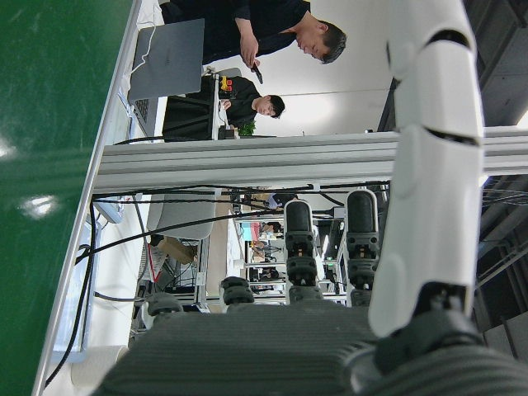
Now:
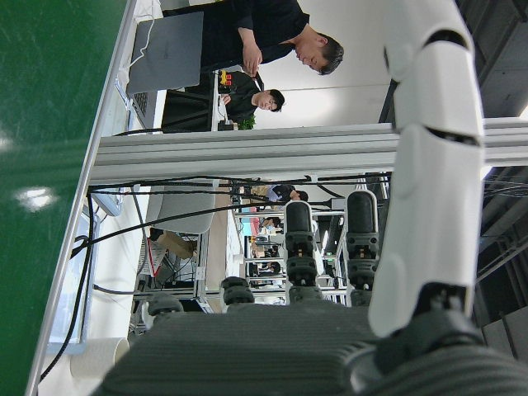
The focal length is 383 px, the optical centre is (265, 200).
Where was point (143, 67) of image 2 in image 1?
[145, 73]
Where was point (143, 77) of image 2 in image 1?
[145, 84]
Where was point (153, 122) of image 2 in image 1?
[154, 129]
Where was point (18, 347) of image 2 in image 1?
[22, 362]
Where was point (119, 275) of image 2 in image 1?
[119, 281]
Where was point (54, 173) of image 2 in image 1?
[57, 185]
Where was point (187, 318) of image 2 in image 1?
on the gripper
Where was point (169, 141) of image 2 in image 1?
[171, 150]
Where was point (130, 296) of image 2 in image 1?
[131, 303]
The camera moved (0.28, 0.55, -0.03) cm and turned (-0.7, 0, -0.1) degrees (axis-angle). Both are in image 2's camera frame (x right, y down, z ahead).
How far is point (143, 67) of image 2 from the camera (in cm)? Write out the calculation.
In image 1: (145, 73)
Lens distortion: small
Without the rotation = (145, 73) rotated by (0.7, 0, 0.1) degrees = (145, 68)
Disparity in x = 145 - 143 = 2 px, too small to triangulate
Estimated depth ≈ 112.2 cm
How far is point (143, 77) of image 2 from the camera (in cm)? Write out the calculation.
In image 1: (145, 84)
Lens distortion: small
Without the rotation = (145, 84) rotated by (0.7, 0, 0.1) degrees = (145, 79)
Disparity in x = 145 - 143 = 2 px, too small to triangulate
Estimated depth ≈ 110.0 cm
